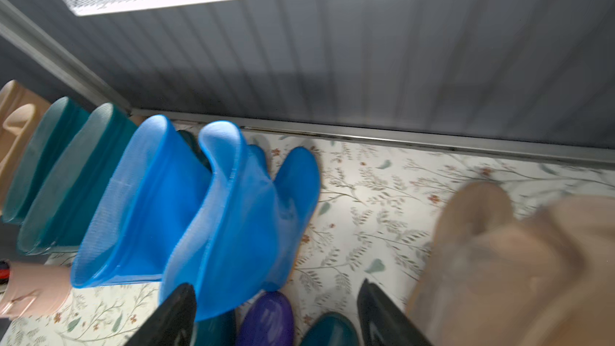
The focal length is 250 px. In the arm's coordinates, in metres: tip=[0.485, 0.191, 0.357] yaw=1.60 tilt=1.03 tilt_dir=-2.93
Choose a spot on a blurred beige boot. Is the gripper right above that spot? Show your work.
Blurred beige boot: pixel (528, 284)
Where the gripper would land: (342, 311)
Error right in the image ≈ 0.129 m
Error up in the image ≈ 0.011 m
Image right, in the arm's axes = (cos(yaw), sin(yaw)) = (cos(1.60), sin(1.60)) = (-0.029, 1.000)
Image up, in the arm's axes = (-sin(yaw), cos(yaw)) = (-1.000, -0.029)
Move = error right × image right + error up × image up = 0.129 × (-0.029, 1.000) + 0.011 × (-1.000, -0.029) = (-0.015, 0.129) m
Target = tip + move = (0.485, 0.191) + (-0.015, 0.129) = (0.470, 0.320) m
Length of the move = √((-0.015)² + 0.129²) = 0.130 m
Lined up (within 0.02 m)? 0.130 ≥ 0.02, so no
